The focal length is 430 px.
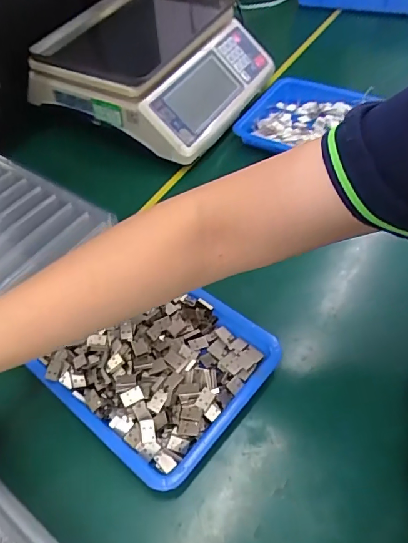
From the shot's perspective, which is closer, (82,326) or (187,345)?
(82,326)

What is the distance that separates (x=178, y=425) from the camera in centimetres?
35.6

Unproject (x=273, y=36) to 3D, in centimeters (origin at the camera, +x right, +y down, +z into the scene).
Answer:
(14.6, -50.1, 94.9)

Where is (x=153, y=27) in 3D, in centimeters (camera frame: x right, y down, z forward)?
(-9.6, -44.9, 80.4)

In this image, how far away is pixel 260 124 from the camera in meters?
0.644

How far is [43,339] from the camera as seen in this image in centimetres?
29.4

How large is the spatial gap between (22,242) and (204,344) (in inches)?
9.75

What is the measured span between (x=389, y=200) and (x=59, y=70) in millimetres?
509

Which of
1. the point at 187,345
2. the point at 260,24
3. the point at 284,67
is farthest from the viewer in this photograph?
the point at 260,24

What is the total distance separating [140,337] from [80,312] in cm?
11.4

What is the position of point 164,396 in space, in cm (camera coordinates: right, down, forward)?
(-3.6, 11.0, 36.8)

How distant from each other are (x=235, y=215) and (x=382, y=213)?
0.297 ft

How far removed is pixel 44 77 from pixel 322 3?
565 millimetres

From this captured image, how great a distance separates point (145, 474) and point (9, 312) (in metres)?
0.168

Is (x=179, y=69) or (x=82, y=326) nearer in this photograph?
(x=82, y=326)

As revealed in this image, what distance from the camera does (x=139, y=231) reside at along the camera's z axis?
0.299m

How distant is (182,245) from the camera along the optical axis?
0.984 feet

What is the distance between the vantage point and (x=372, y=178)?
0.248m

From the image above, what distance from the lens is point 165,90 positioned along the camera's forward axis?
0.580 m

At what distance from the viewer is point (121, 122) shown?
58.5cm

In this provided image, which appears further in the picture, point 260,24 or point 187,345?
point 260,24

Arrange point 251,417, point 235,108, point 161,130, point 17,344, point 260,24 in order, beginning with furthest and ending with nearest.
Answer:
point 260,24
point 235,108
point 161,130
point 251,417
point 17,344

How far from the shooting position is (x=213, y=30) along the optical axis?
65.6 centimetres
